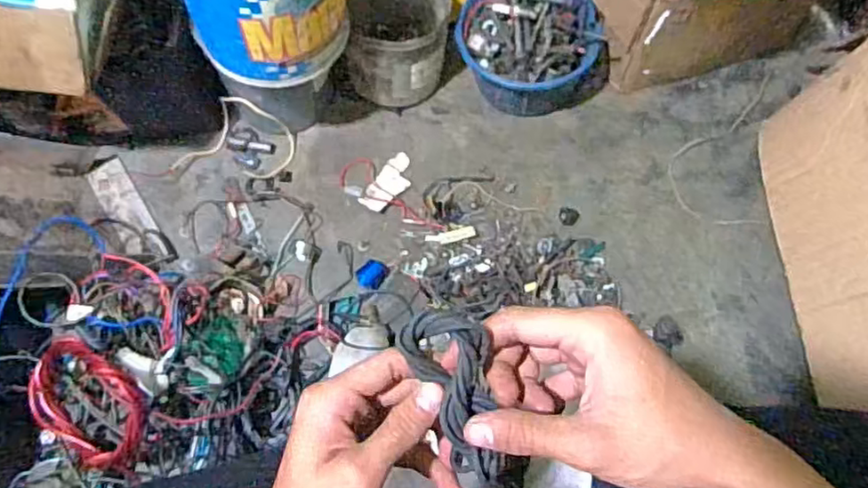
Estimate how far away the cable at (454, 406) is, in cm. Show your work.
Edges: (417, 314), (500, 474)
Physical size: about 9.2 cm
Size in pixels = sqrt((500 - 417)^2 + (474 - 314)^2) = 180 px
Focal length: about 630 px
Distance = focal length * physical size / size in pixels = 630 * 9.2 / 180 = 32.2 cm
